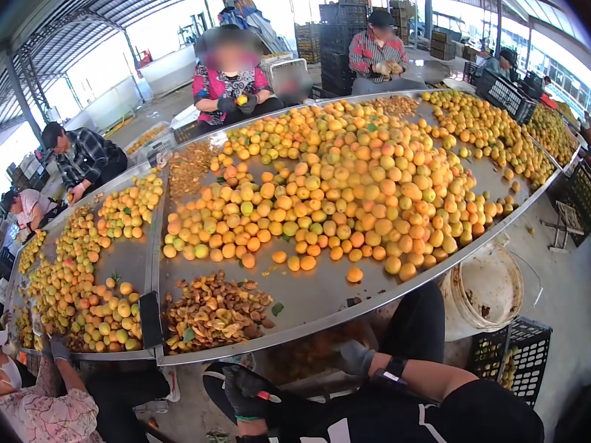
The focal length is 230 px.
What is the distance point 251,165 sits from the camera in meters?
0.973

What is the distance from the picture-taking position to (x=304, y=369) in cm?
58.4

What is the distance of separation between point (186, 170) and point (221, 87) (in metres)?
0.562

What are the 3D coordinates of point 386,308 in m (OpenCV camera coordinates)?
(0.393, 0.372, 0.868)

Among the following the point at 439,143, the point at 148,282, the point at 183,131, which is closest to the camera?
the point at 148,282

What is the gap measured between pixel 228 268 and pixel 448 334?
0.841m

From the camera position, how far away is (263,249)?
0.681 m

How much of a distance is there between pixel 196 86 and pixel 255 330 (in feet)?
3.943

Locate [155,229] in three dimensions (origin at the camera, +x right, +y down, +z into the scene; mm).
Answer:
(-490, 27, 691)

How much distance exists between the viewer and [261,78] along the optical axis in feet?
3.637

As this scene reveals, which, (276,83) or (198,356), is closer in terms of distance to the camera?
(198,356)

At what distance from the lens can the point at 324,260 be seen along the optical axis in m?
0.620

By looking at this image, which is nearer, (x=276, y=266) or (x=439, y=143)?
(x=276, y=266)

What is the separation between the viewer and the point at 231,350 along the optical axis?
1.470ft

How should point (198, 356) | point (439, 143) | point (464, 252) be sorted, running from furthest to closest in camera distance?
1. point (439, 143)
2. point (464, 252)
3. point (198, 356)

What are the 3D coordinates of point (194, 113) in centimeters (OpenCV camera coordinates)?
(-77.2, -82.7, 147.4)

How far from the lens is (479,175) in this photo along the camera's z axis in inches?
33.49

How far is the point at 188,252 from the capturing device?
0.644 meters

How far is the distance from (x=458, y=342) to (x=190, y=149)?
1.550m

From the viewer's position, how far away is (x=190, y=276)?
0.643 metres

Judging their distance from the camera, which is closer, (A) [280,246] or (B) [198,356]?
(B) [198,356]

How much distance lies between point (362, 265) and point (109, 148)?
5.582 ft

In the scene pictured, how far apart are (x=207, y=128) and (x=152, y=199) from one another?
24.80 inches
